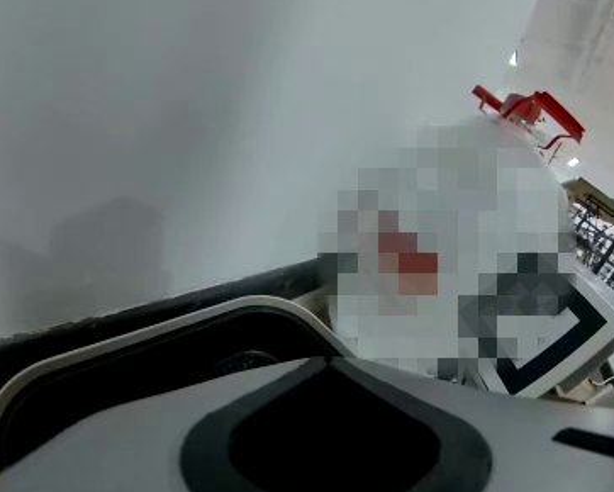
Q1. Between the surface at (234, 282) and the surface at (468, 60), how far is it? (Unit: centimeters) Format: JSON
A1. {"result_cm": 64.5}

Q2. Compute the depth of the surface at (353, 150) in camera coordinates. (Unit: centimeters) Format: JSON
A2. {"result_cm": 36.2}

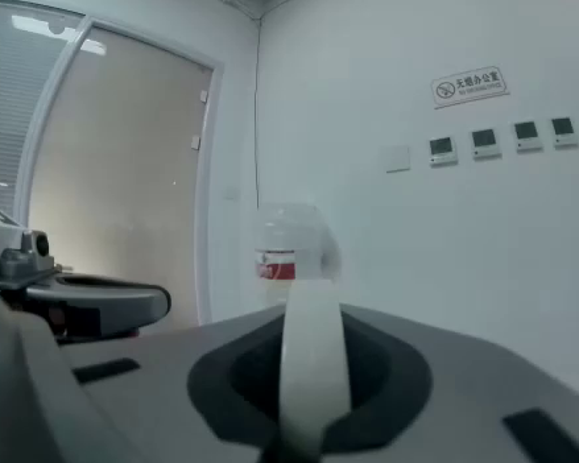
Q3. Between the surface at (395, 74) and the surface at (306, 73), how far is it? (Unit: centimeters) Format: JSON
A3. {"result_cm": 52.2}

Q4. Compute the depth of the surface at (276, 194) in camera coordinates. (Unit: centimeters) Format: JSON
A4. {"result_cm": 104.1}

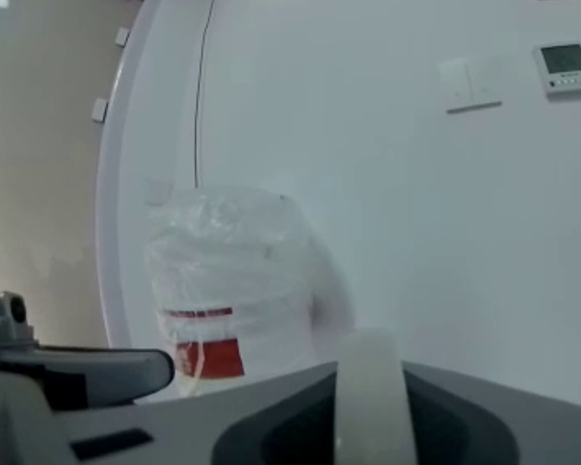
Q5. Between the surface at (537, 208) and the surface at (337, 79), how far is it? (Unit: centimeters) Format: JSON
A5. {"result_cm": 43.3}

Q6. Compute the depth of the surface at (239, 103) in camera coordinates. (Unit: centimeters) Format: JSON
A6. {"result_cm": 68.5}

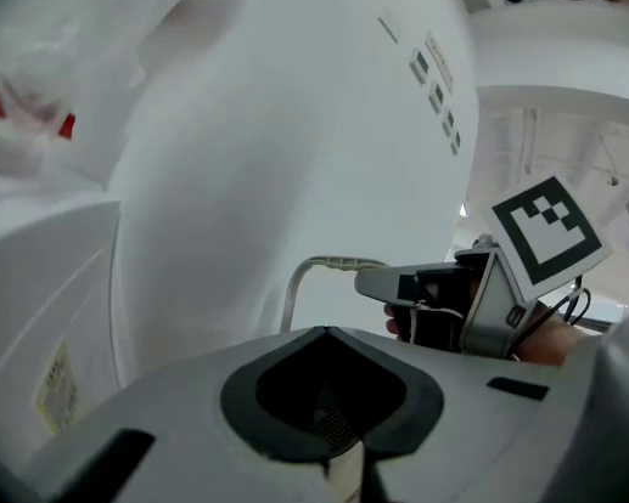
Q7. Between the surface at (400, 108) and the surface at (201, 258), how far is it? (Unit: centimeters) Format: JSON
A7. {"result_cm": 53.6}

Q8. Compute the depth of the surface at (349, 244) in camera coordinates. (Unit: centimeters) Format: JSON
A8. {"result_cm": 39.1}

